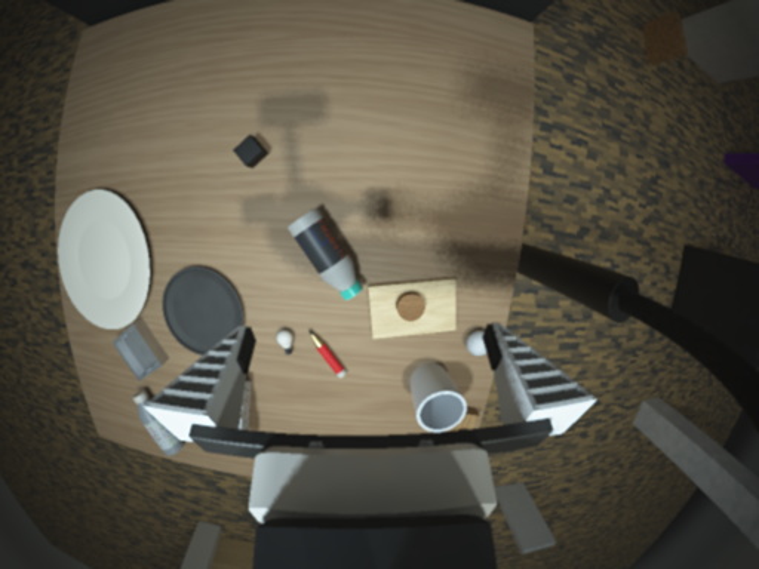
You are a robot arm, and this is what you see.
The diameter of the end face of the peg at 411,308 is 4 centimeters.
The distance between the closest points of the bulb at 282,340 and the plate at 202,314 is 5 centimeters.
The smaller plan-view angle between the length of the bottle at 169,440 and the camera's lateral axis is 70 deg.
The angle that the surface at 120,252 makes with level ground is 1 deg.
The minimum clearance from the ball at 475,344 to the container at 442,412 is 5 centimeters.
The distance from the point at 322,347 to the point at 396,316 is 12 centimeters.
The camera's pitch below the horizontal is 75 deg.
